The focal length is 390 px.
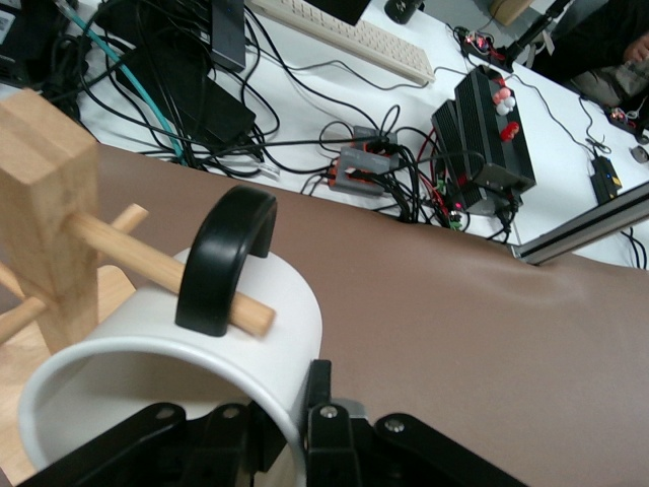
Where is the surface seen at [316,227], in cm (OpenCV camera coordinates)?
(-1.6, -2.9, 58.3)

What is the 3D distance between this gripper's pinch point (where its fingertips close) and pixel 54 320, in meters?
0.137

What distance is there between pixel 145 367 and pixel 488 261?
67.2cm

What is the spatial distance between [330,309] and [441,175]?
39.9cm

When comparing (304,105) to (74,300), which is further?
(304,105)

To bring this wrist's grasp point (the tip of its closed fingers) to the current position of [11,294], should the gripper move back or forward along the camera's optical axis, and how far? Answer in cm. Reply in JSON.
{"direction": "forward", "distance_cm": 21.2}

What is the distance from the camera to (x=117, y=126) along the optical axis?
514 mm

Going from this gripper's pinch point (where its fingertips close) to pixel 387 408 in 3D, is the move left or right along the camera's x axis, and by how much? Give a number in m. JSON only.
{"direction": "right", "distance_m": 0.089}

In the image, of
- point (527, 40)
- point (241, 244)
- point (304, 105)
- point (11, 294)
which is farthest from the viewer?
point (527, 40)

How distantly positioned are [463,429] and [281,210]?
1.323ft

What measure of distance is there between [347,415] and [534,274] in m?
0.773

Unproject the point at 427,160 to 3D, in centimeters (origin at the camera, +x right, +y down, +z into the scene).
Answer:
(19.4, -16.9, 76.4)

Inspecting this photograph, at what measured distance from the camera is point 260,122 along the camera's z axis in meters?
0.634

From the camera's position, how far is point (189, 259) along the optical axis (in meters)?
0.121

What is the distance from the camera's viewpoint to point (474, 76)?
78.3 cm

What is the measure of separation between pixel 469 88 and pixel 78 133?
0.808m

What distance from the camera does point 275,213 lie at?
15.5 cm

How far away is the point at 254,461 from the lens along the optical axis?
0.090 metres

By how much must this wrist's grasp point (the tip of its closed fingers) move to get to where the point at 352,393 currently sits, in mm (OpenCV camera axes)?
(41, 122, 333)

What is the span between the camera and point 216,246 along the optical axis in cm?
11.9

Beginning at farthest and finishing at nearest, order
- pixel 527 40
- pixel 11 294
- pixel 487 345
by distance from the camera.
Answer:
1. pixel 527 40
2. pixel 487 345
3. pixel 11 294

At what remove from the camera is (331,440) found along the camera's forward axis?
0.102 m

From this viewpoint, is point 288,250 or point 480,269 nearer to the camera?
point 288,250

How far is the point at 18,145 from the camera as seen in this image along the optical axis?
0.109m

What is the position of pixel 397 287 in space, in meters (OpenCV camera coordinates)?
(0.106, 0.061, 0.604)

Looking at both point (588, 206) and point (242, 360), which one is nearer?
point (242, 360)

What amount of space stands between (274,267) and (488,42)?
4.144ft
